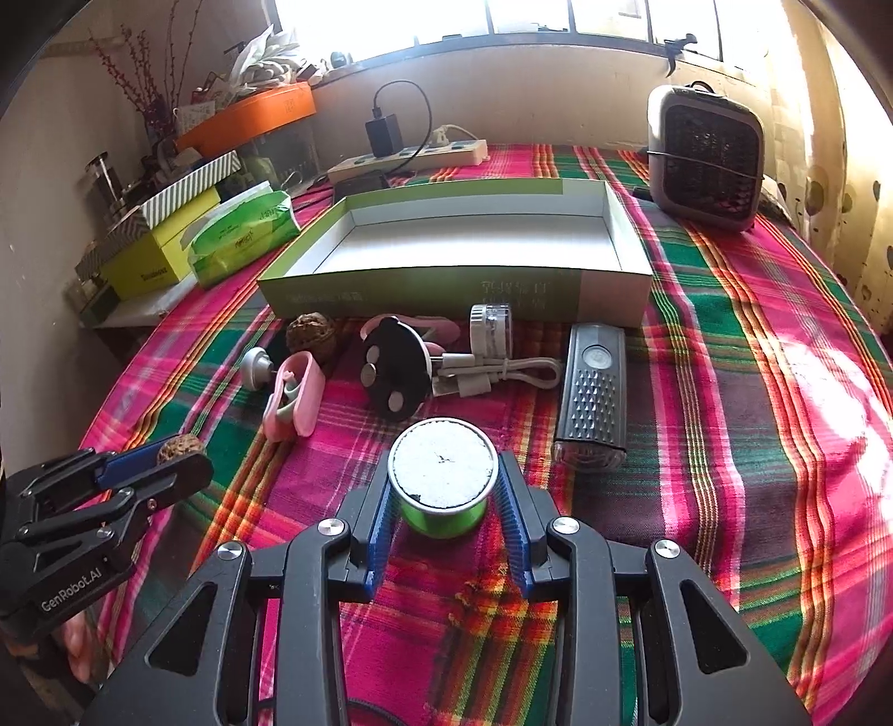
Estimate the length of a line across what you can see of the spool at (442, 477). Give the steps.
Physical span ≈ 3.3 cm
Endpoints: (388, 457), (488, 494)
Apparent span = √((488 - 388)² + (494 - 457)²) = 107 px
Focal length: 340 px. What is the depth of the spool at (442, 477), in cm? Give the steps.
Distance = focal length × physical span / apparent span = 340 × 3.3 / 107 = 10.5 cm
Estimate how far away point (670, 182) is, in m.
0.221
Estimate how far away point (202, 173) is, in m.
0.337
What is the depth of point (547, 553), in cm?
7.1
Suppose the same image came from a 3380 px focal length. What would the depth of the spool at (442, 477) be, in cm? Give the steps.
Distance = focal length × physical span / apparent span = 3380 × 3.3 / 107 = 104.2 cm
